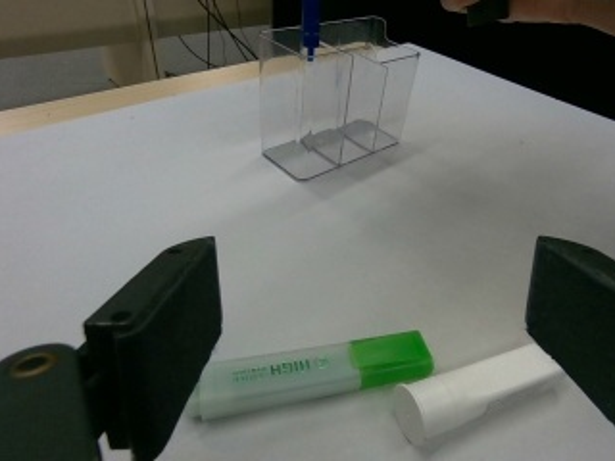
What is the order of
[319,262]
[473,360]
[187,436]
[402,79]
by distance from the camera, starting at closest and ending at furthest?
[187,436] → [473,360] → [319,262] → [402,79]

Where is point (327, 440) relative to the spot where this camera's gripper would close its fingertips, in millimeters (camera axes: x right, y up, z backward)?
(-10, -88, -76)

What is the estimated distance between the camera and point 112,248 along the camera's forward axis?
0.904 feet

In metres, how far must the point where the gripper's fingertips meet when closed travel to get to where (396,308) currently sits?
0.146

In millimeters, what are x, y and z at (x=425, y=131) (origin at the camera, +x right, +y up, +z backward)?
(124, 104, -428)

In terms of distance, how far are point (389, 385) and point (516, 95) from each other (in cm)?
47.1

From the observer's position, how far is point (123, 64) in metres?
1.886

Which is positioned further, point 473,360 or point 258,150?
point 258,150

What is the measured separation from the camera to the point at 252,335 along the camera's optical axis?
23.0cm

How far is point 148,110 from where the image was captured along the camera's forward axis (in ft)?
1.395

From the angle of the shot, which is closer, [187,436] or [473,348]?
[187,436]

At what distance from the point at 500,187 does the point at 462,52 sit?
790mm

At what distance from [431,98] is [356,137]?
0.650ft

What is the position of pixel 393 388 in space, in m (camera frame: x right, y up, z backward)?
(0.044, -0.080, -0.208)

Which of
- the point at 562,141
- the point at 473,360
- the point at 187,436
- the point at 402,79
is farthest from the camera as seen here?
the point at 562,141

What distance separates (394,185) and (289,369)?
0.660 ft

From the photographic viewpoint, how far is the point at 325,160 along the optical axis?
0.344m

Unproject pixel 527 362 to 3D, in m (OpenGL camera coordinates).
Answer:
(0.109, -0.065, -0.197)

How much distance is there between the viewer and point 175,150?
0.370 meters

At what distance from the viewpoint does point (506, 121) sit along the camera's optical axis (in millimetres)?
460

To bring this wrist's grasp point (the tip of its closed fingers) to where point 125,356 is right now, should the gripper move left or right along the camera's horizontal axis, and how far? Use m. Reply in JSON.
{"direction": "left", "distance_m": 0.046}

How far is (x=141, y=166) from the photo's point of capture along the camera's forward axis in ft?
1.147

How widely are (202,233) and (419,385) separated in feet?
0.576

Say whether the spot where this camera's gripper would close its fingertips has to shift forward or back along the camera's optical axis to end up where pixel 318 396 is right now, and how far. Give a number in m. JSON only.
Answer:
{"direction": "forward", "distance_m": 0.086}

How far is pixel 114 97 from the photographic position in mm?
491

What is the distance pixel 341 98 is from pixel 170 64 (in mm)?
2054

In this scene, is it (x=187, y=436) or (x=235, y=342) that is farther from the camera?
(x=235, y=342)
